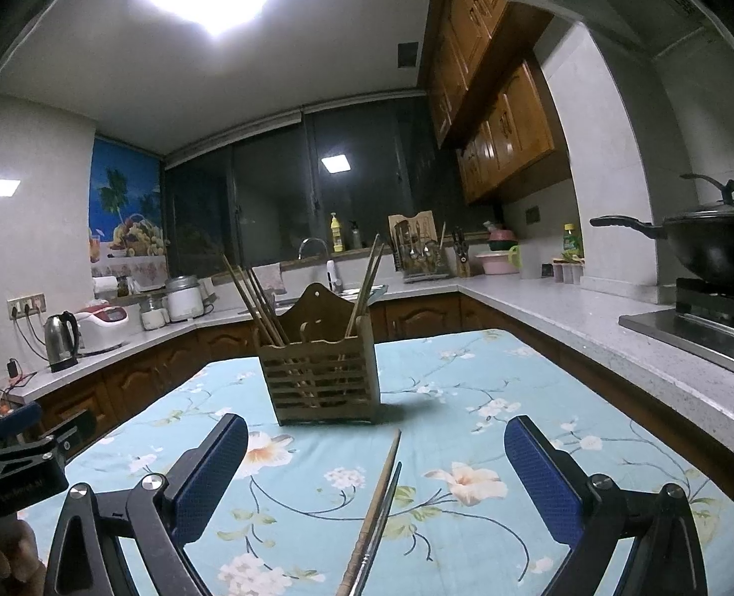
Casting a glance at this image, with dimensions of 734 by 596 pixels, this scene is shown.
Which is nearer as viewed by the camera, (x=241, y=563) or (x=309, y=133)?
(x=241, y=563)

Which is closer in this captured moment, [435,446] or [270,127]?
[435,446]

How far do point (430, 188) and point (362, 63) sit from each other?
39.90 inches

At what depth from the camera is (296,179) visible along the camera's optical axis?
7.041 feet

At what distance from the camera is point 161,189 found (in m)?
2.136

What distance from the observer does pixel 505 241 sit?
1.656 metres

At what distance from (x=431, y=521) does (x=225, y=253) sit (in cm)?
240.3

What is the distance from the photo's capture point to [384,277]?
1.956 m

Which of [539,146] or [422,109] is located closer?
[539,146]

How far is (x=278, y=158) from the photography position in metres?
2.144

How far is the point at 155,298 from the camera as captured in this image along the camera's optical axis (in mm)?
1713

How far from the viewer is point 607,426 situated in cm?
24.1

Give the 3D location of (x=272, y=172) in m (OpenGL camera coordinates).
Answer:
(-0.721, 0.976, -2.160)

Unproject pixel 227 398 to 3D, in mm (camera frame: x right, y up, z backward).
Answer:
(-263, -183, -514)

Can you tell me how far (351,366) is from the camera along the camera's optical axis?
37.0 centimetres

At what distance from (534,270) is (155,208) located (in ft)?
8.921

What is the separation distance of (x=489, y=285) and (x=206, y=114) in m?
2.240

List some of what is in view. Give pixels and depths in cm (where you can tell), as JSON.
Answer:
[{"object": "black wok", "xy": [718, 243]}, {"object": "slatted wooden utensil holder", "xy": [321, 378], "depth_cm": 37.7}]
